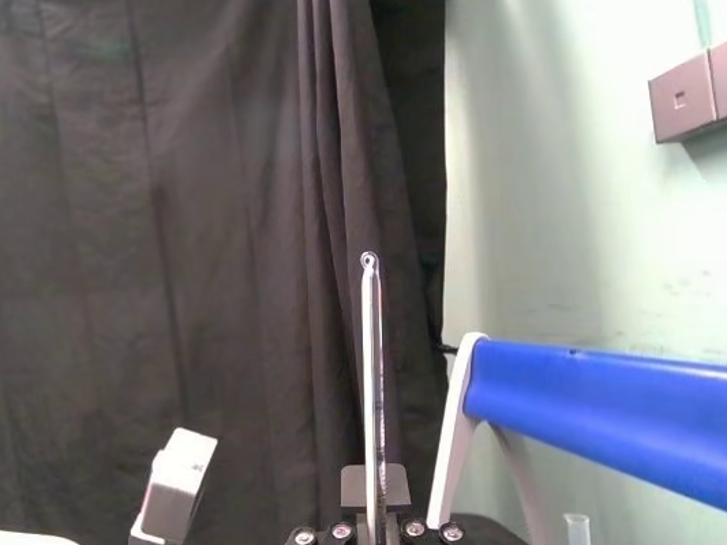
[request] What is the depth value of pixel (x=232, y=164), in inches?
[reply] It's 45.8 in away.
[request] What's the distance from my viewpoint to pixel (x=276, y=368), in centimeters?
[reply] I'd estimate 113.8 cm.
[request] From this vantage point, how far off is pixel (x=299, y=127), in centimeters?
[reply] 117.6 cm, roughly.
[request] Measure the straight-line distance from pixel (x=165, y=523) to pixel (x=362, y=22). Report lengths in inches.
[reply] I get 35.6 in.
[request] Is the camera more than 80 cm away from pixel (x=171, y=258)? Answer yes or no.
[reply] yes
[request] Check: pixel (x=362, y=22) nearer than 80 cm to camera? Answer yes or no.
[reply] no
